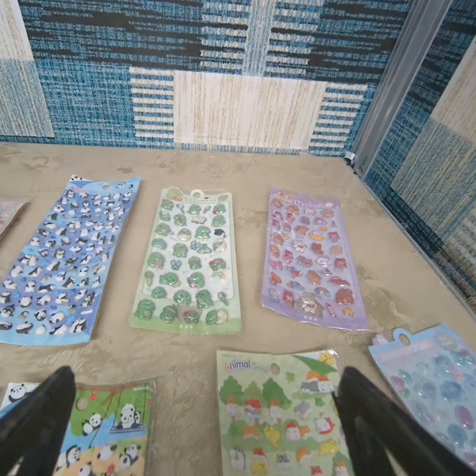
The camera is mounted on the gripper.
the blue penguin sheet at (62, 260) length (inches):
9.0
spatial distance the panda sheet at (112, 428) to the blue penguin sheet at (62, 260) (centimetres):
16.2
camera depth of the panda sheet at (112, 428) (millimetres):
177
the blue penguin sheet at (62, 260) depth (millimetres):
275
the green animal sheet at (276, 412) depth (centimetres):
19.2
